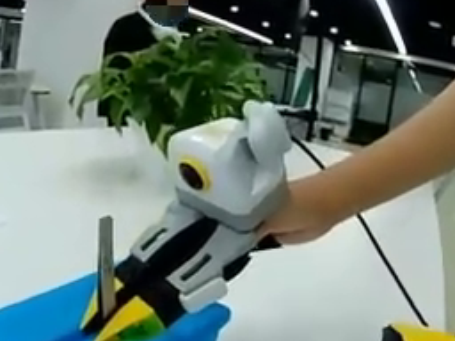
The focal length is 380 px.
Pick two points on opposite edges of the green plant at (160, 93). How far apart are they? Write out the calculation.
Real size ≈ 33.6 cm
Edge pixels: (107, 119), (248, 52)
Size in pixels = √((248 - 107)² + (119 - 52)²) = 156 px
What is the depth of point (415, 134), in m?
0.261
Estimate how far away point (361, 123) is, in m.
5.179
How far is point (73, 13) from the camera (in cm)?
311.2
